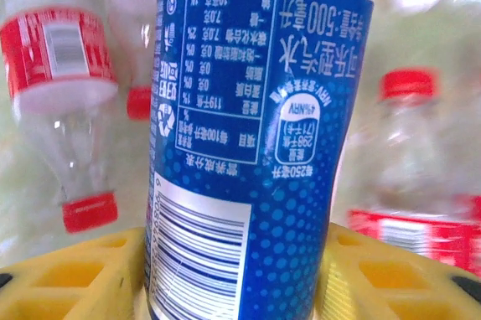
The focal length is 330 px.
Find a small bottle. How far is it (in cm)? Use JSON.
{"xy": [63, 85], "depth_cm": 18.1}
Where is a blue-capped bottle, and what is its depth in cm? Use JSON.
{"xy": [264, 12], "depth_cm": 5.7}
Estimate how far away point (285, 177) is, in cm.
6.1
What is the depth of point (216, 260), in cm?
6.4
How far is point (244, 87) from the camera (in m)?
0.059
